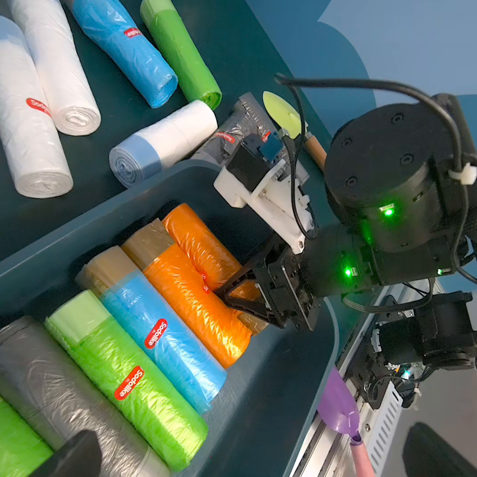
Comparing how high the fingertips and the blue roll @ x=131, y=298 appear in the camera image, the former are lower.
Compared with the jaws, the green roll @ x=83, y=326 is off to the left.
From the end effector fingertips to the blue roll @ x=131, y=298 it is 7.0 inches.
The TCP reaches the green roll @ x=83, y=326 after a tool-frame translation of 4.7 inches to the left, 2.0 inches down and 4.4 inches forward.
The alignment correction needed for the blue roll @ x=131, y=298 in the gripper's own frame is 3.8 inches to the left and 1.9 inches down.
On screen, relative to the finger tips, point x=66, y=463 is lower.
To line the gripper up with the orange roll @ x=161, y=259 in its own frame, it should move 3.1 inches to the left and 1.4 inches down.
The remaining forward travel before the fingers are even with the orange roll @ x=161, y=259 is 7.0 inches.
